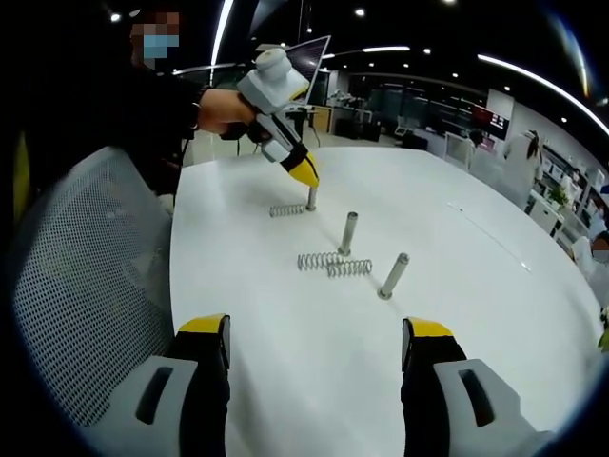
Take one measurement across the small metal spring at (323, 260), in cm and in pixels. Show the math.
Physical span: about 5.6 cm
Edge pixels: (297, 262), (342, 259)
Apparent span = sqrt((342 - 297)^2 + (262 - 259)^2) = 45 px
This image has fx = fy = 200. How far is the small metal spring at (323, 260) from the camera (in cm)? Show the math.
Depth = focal length * physical span / apparent span = 200 * 5.6 / 45 = 24.9 cm
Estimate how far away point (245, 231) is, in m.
0.273
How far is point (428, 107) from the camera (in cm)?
353.6
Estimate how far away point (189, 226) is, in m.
0.273
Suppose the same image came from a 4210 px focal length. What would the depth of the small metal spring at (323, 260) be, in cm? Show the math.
Depth = focal length * physical span / apparent span = 4210 * 5.6 / 45 = 523.9 cm
